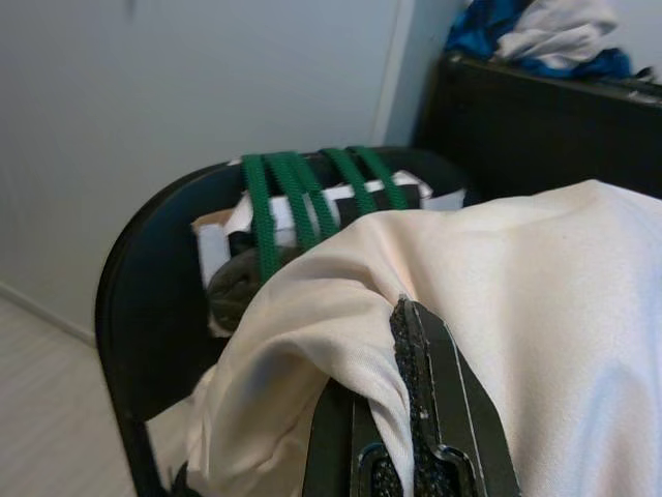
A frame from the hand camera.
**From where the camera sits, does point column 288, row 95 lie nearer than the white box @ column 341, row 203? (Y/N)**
N

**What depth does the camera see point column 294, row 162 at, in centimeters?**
36.3 cm

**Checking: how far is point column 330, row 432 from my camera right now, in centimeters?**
6.9 cm

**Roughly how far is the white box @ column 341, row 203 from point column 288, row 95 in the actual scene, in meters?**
0.202 m

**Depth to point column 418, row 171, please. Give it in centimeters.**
42.2 cm

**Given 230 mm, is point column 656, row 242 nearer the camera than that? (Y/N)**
Y

